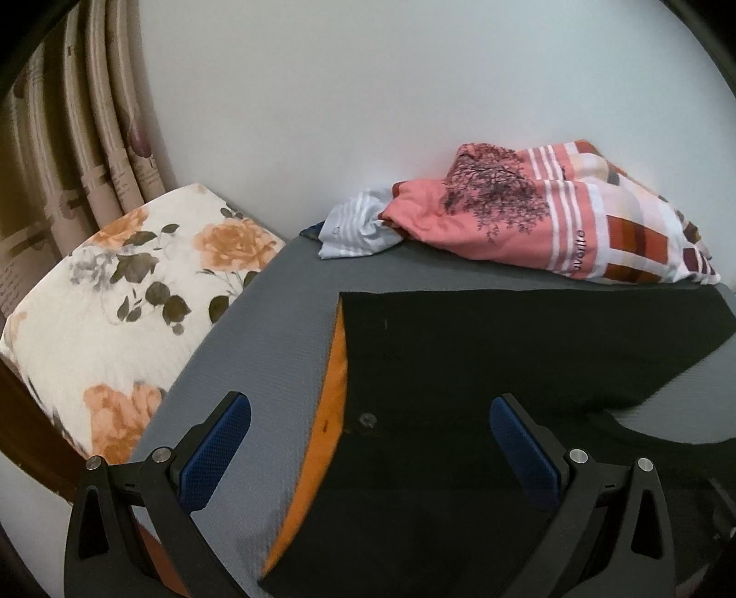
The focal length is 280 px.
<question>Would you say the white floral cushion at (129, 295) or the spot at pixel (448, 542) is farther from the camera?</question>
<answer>The white floral cushion at (129, 295), I'd say.</answer>
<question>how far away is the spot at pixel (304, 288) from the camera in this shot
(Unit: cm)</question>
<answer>It's roughly 44.6 centimeters from the lens.</answer>
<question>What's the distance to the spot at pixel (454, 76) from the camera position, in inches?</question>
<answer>The depth is 14.1 inches.</answer>
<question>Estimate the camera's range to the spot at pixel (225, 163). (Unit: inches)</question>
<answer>Somewhere near 23.0 inches.</answer>
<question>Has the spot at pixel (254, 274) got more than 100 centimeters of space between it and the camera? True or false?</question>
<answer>False.</answer>
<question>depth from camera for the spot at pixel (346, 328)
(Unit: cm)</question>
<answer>Roughly 34.0 centimeters.</answer>
